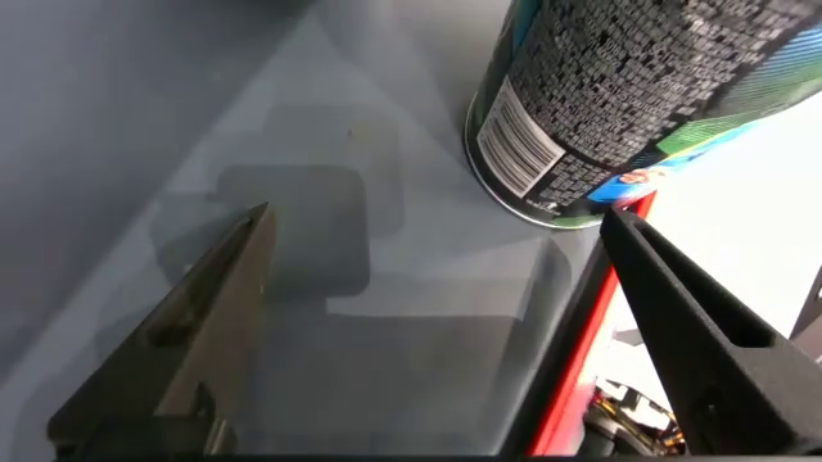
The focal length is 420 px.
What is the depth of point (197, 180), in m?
0.142
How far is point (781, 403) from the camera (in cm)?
6.8
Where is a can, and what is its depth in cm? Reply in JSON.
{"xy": [629, 82], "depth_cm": 8.1}
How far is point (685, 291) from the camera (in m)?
0.092
